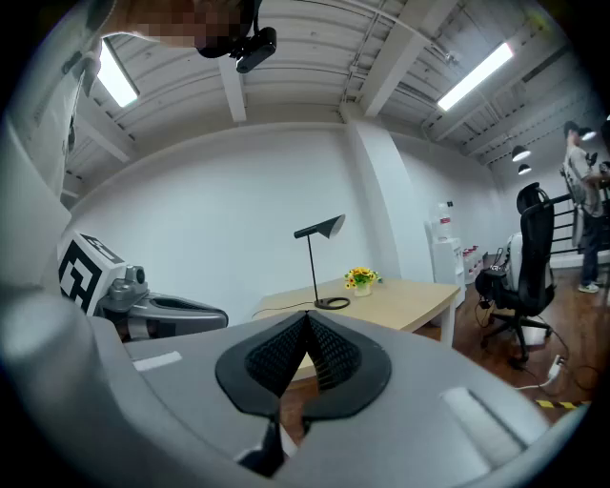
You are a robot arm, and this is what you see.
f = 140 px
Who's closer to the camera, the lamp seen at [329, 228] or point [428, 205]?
The nearer one is the lamp seen at [329, 228].
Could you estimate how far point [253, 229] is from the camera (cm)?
About 130 cm from the camera.
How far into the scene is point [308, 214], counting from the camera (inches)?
55 in.
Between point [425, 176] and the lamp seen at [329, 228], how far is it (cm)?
They're about 235 cm apart.
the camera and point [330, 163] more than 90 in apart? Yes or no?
no
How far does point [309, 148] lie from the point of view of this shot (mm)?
About 1496 mm from the camera.
